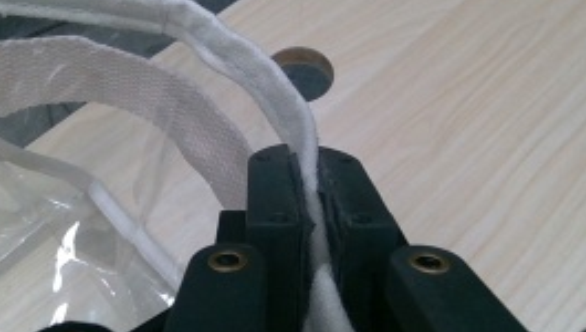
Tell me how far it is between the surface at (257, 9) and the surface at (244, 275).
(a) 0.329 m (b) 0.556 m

a

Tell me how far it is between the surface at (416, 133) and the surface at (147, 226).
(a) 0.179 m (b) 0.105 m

a

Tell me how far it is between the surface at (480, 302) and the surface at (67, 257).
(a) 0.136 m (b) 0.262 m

b

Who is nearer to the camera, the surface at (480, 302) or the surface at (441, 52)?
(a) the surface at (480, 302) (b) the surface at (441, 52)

a

